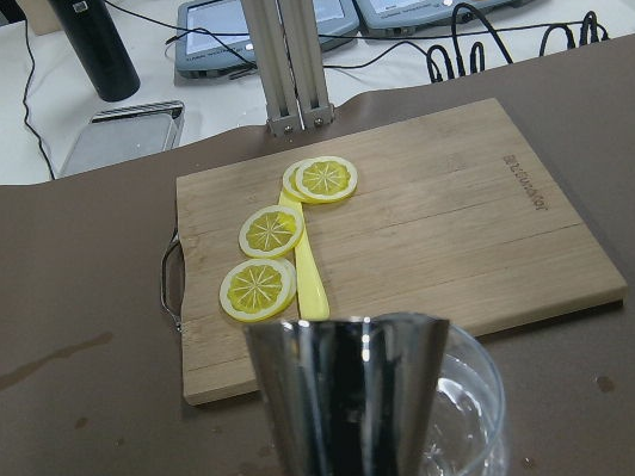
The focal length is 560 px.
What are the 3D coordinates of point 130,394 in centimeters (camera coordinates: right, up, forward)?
(-14.3, -12.0, 42.4)

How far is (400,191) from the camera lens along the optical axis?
493mm

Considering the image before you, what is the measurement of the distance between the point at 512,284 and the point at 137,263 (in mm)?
325

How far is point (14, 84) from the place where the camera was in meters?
0.974

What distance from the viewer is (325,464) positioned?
0.385ft

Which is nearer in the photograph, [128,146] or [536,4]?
[128,146]

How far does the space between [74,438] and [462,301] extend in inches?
12.00

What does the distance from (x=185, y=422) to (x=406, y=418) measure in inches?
12.68

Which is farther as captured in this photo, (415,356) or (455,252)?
(455,252)

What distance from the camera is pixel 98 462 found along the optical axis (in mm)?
394

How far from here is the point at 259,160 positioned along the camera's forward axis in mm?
550

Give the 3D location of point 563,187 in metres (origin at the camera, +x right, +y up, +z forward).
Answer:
(0.215, 0.044, 0.490)

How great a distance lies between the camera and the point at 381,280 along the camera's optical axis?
1.430 feet

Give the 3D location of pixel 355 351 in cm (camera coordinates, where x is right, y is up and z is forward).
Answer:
(0.8, -2.3, 11.4)

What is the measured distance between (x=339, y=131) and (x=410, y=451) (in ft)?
1.581

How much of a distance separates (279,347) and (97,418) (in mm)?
355

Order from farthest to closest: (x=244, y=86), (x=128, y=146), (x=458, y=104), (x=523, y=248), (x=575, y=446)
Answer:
(x=244, y=86) → (x=128, y=146) → (x=458, y=104) → (x=523, y=248) → (x=575, y=446)

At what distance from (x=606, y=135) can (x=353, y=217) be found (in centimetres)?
25.3

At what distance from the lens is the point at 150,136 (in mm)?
748

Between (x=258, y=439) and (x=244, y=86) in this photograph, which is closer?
(x=258, y=439)

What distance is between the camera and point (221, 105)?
831 mm

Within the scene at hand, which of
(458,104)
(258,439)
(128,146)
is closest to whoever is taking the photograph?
(258,439)

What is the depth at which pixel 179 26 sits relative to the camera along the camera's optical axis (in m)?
0.953
